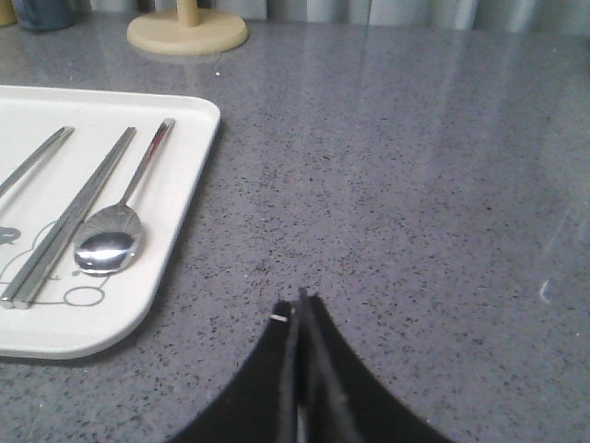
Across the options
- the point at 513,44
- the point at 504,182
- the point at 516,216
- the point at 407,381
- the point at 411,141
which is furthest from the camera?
the point at 513,44

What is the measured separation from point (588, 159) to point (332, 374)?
383mm

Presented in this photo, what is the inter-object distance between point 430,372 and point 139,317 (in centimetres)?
14.0

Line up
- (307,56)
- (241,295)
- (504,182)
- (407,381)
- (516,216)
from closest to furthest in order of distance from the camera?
(407,381) → (241,295) → (516,216) → (504,182) → (307,56)

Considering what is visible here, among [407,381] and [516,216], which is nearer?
[407,381]

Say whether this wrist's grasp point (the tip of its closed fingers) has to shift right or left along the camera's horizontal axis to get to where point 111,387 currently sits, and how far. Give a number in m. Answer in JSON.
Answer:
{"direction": "left", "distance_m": 0.083}

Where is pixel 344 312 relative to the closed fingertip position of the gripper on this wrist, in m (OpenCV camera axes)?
(0.025, 0.022, 0.123)

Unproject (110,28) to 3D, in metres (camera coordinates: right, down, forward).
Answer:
(-0.238, -0.238, 0.599)

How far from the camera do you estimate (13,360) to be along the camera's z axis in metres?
0.21

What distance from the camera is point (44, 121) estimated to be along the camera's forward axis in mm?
392

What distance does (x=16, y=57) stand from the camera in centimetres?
51.0

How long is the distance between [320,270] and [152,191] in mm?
136

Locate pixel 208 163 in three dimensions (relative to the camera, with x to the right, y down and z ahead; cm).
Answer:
(-6.4, -3.6, 35.1)

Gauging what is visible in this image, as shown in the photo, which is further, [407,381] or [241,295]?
[241,295]

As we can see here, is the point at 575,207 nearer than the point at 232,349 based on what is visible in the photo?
No

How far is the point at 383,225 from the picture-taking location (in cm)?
29.7

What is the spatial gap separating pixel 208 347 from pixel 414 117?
29.8cm

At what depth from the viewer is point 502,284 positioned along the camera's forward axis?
0.26 meters

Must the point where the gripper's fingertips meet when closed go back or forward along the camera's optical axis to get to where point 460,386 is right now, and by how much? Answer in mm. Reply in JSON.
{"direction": "forward", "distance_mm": 92}

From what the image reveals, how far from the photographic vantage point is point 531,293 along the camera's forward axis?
255 millimetres

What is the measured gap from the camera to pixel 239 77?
485mm

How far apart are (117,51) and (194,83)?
135 millimetres

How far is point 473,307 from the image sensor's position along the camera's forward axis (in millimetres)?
245

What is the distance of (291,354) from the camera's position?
0.281ft

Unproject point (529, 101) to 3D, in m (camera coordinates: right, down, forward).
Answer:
(0.237, -0.109, 0.458)

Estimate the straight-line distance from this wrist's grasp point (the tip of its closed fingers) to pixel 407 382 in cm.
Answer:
11.5

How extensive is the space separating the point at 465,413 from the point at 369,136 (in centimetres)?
24.7
